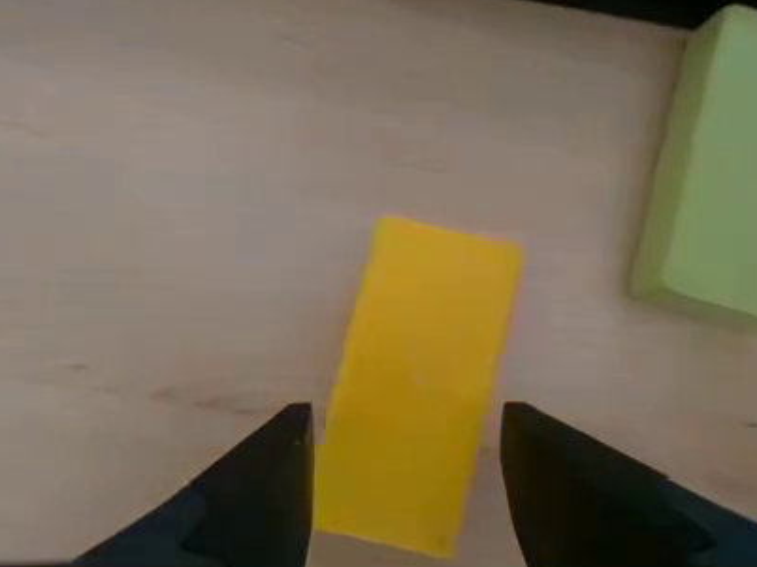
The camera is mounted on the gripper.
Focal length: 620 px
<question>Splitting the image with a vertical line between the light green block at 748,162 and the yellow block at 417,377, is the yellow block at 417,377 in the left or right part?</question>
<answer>left</answer>
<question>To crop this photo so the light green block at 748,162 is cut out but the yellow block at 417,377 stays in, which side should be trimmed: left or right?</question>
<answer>right</answer>
